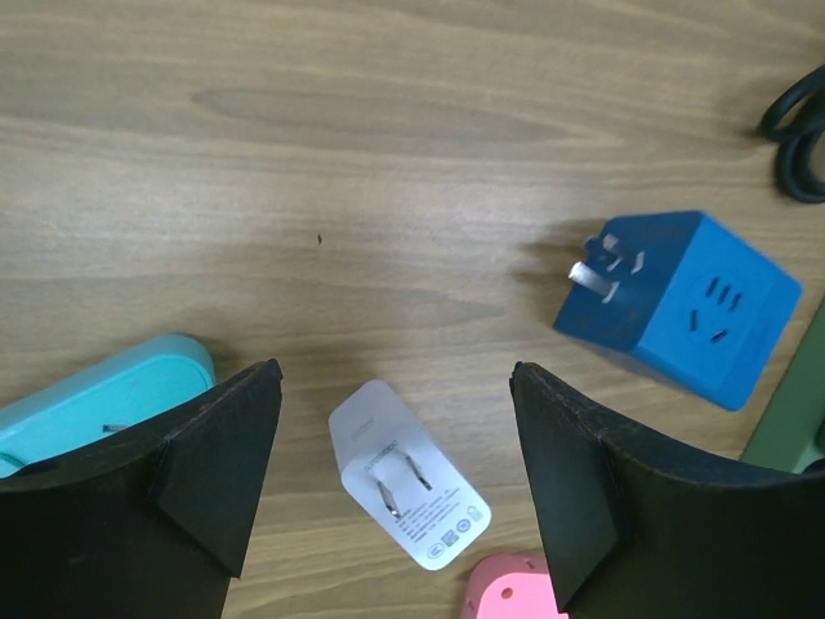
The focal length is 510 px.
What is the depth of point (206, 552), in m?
0.10
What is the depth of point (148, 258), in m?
0.19
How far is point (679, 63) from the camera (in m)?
0.23
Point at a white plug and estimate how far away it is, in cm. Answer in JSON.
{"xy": [393, 467], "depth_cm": 16.5}
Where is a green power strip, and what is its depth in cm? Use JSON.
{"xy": [783, 444], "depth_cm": 25.8}
